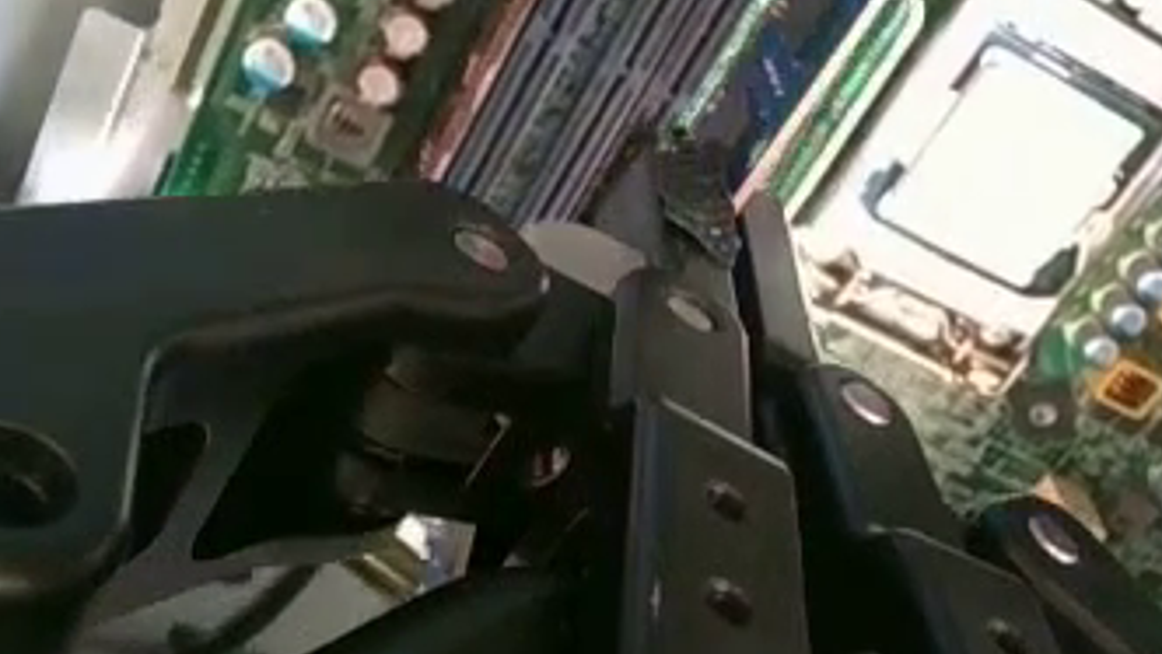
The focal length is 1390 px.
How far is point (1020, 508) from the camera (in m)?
0.120
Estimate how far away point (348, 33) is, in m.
0.209
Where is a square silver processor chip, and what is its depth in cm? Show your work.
Position in the image: (1037, 117)
Edges: (870, 334), (1120, 14)
Size in the image = √((1120 - 870)² + (334 - 14)²) = 406 px
Physical size ≈ 6.6 cm
Distance = focal length · physical size / size in the image = 1390 · 6.6 / 406 = 22.6 cm
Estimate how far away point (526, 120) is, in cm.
21.2
